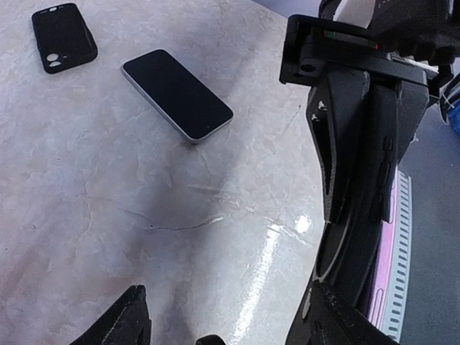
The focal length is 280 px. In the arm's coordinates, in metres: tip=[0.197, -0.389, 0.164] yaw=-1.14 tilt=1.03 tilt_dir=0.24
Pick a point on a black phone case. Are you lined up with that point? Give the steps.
Black phone case: at (64, 37)
Where the gripper would land, going straight down: (177, 306)
Offset right in the image ≈ -0.189 m
Offset up in the image ≈ 0.311 m
Image right, in the arm's axes = (cos(yaw), sin(yaw)) = (cos(-1.14), sin(-1.14)) = (0.418, -0.909)
Image up, in the arm's axes = (-sin(yaw), cos(yaw)) = (0.909, 0.418)
Move = offset right * image right + offset up * image up = -0.189 * (0.418, -0.909) + 0.311 * (0.909, 0.418) = (0.204, 0.302) m
Target = tip + move = (0.197, -0.389) + (0.204, 0.302) = (0.401, -0.087) m
Distance to move = sqrt(0.204^2 + 0.302^2) = 0.364 m
Lined up (within 0.02 m)? 0.364 >= 0.02, so no
